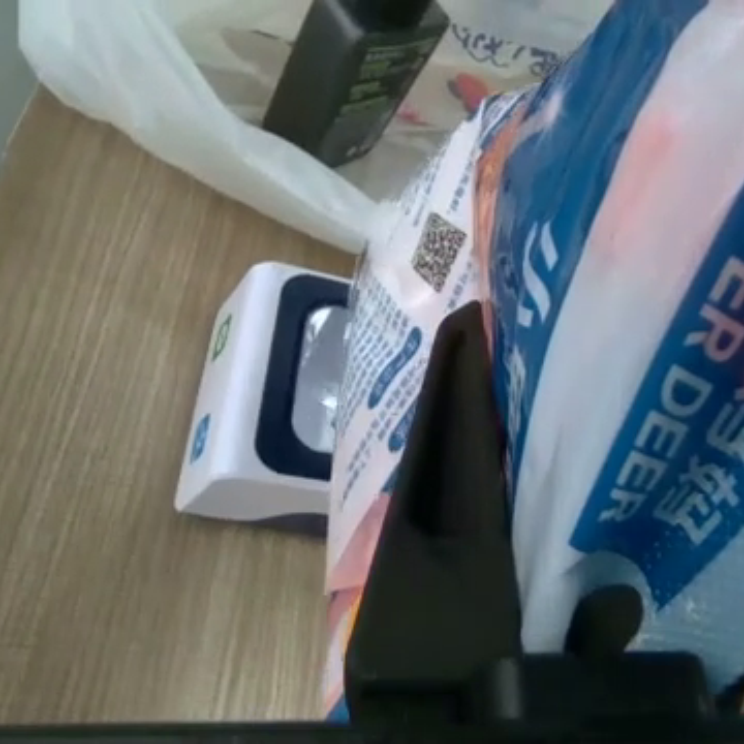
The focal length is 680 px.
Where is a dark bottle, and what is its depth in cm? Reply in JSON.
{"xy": [366, 42], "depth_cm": 29.7}
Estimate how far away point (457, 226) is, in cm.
12.7
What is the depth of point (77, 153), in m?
0.31
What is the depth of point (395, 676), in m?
0.07
